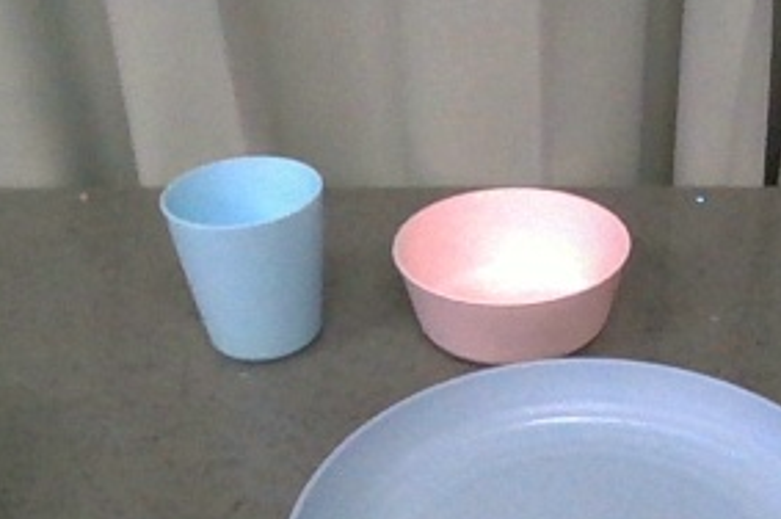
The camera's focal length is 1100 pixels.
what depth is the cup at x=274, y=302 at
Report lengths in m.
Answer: 0.528
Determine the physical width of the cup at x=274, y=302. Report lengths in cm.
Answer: 6.5
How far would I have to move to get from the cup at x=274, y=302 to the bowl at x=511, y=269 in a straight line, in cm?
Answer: 13.7
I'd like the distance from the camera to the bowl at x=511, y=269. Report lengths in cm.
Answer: 60.1
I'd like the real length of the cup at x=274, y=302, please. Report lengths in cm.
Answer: 10.1
